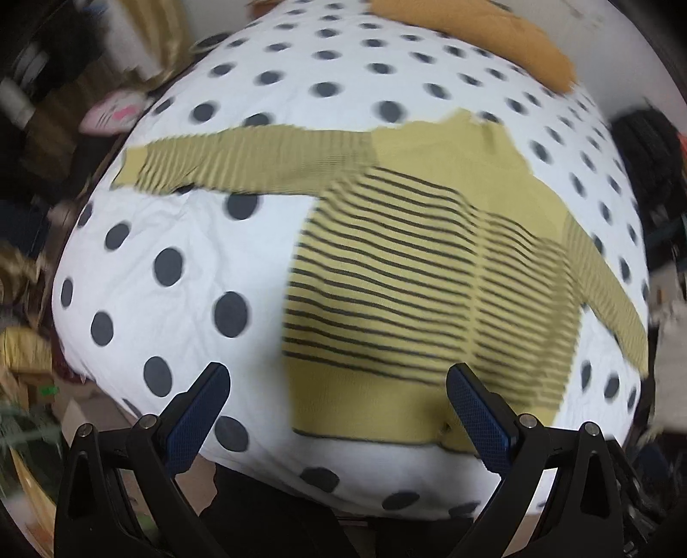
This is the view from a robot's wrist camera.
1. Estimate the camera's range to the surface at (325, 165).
Approximately 0.493 metres
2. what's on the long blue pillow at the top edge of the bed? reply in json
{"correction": "the long pillow-like thing at the top is orange-brown, not blue", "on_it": "nothing obvious"}
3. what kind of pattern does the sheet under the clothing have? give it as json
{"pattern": "polka dots", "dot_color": "dark grey", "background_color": "white"}
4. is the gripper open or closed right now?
it's open, with its two fingers spread well apart.
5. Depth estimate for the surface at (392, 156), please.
Approximately 0.501 metres
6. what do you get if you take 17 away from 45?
45 minus 17 is 28.
